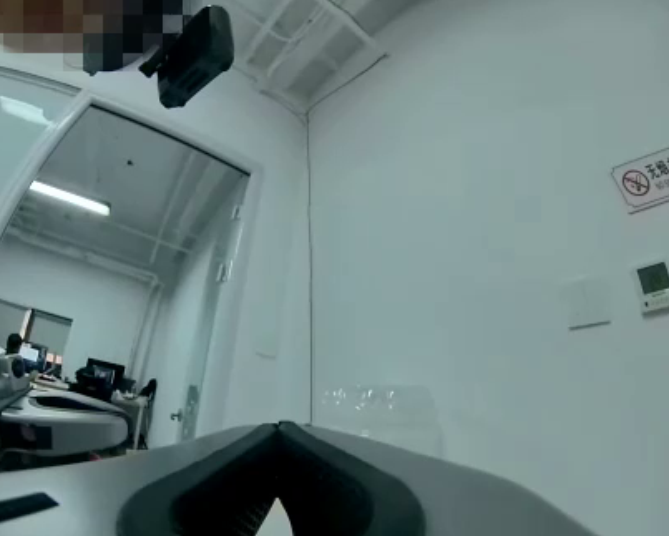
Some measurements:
- Depth check: which is nearer the camera, the spot at pixel (274,390) or the spot at pixel (452,447)? Answer in JSON.
- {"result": "spot at pixel (452,447)"}
- Work out how far the spot at pixel (487,208) is from the camera's viewpoint. In centimetres, please. Answer in JSON.
- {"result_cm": 64.4}
- Let me know the depth of the spot at pixel (82,115). In centimetres, please. Answer in JSON.
- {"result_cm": 72.3}
- Which is closer to where the photo was taken from, the spot at pixel (118,281) or the spot at pixel (57,345)? Answer in JSON.
- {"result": "spot at pixel (57,345)"}
- Checking: how far is the spot at pixel (452,447) from the spot at pixel (57,345) in centimetres? Answer in JSON.
- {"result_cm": 505.3}
- How far from the camera would you say the spot at pixel (332,165) is in centimetres? Answer in JSON.
- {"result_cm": 128.4}
